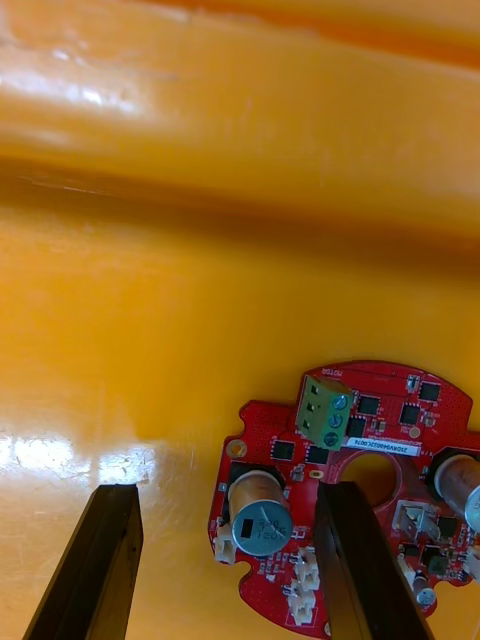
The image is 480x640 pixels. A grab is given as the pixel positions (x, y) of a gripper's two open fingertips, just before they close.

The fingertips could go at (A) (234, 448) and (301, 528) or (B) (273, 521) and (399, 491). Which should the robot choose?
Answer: A

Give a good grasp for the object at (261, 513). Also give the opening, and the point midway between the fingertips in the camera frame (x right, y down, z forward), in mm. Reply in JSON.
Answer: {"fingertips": [[189, 516], [319, 481]], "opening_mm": 39, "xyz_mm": [7, 54, 112]}

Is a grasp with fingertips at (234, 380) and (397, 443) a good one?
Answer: Yes

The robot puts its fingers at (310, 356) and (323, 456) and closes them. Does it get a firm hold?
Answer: Yes

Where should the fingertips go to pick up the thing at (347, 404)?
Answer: [[266, 396], [371, 415]]

